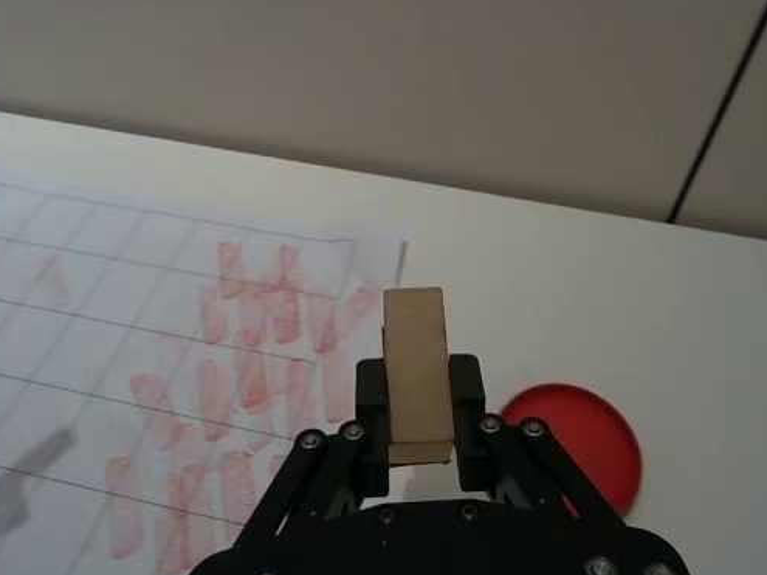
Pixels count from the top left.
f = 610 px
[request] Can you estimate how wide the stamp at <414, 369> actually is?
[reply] Roughly 17 mm.
